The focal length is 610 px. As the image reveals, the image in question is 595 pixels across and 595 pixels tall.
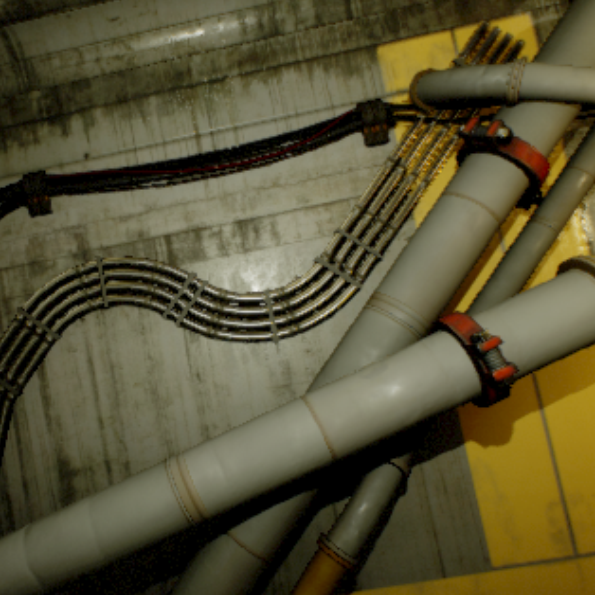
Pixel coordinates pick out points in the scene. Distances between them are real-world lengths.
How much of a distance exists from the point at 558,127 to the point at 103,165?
11.8 ft

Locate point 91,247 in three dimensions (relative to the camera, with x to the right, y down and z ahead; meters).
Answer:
(-1.84, -0.45, 5.16)

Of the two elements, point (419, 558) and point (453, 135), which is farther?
point (453, 135)

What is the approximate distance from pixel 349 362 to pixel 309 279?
3.16 ft

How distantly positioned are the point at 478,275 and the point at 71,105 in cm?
386

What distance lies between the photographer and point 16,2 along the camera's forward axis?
4667 mm

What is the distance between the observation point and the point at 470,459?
5.30 metres

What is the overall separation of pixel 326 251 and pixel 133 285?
167 cm

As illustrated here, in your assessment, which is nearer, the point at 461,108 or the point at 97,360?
the point at 97,360

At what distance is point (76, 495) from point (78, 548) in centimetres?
127

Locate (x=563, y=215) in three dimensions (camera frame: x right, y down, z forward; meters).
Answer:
(1.97, -0.62, 5.21)

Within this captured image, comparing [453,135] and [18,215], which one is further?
[453,135]

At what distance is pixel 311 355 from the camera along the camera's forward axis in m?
5.26

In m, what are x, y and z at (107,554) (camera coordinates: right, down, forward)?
(-1.26, 1.70, 3.76)

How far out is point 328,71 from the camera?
5.57m

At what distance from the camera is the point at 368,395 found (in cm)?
406

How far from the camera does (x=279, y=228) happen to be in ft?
17.6

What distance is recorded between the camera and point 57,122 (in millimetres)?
5260

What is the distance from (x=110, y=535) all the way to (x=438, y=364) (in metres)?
2.39

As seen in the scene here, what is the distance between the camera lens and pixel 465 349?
13.6ft

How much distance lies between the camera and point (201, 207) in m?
5.31
